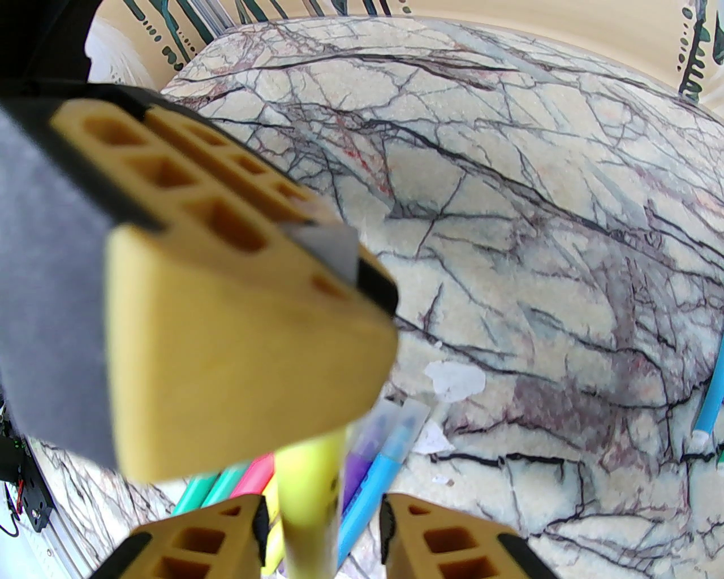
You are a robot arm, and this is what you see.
- depth at the yellow pen near (311, 486): 75 mm
- the surface at (603, 336) depth value: 177 mm
- the surface at (354, 214) depth (from camera): 275 mm
- the surface at (248, 438) depth from viewpoint: 45 mm
- the surface at (371, 214) camera distance: 270 mm
